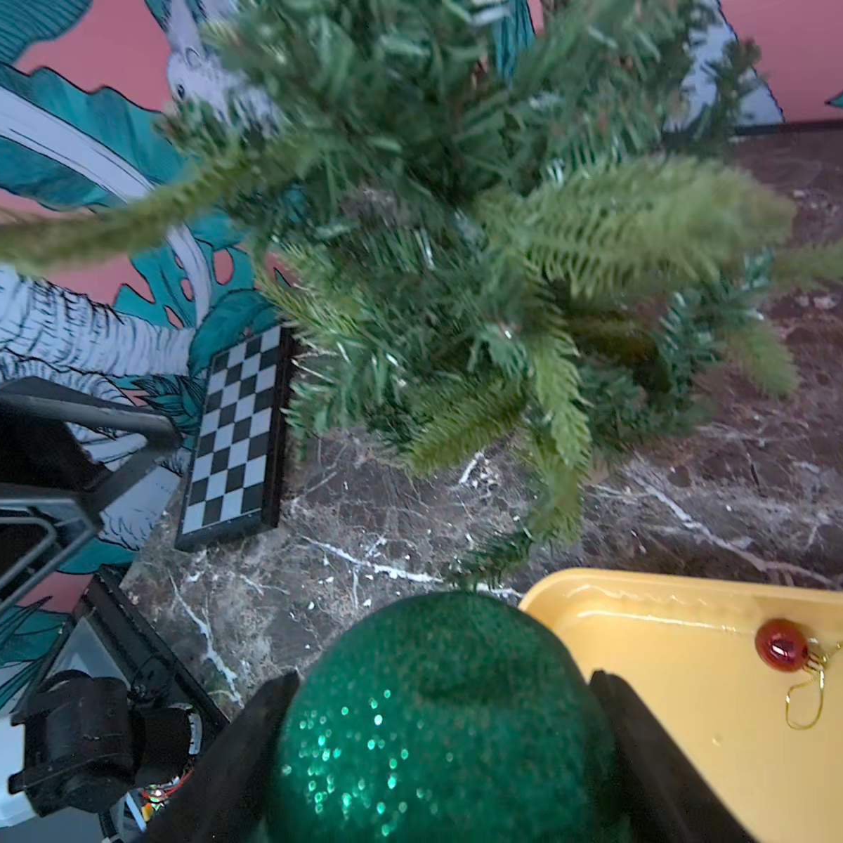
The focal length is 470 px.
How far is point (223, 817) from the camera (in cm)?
5.8
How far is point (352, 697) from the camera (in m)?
0.069
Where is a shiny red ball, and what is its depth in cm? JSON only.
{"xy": [781, 642], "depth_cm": 28.5}
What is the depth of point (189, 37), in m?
0.605
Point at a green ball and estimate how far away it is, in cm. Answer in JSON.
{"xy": [449, 735], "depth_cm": 6.4}
